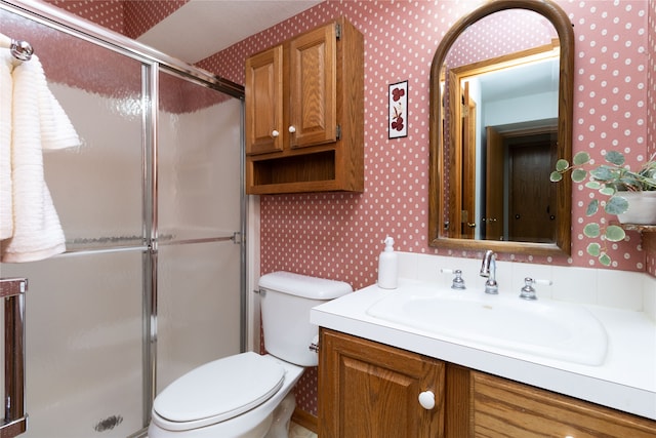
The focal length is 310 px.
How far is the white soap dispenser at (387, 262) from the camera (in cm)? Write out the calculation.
Endpoints: (387, 235), (387, 289)
Physical size ≈ 21.4 cm
Size in pixels = 289 - 235 = 54 px
Distance = focal length × physical size / size in pixels = 310 × 21.4 / 54 = 122.9 cm
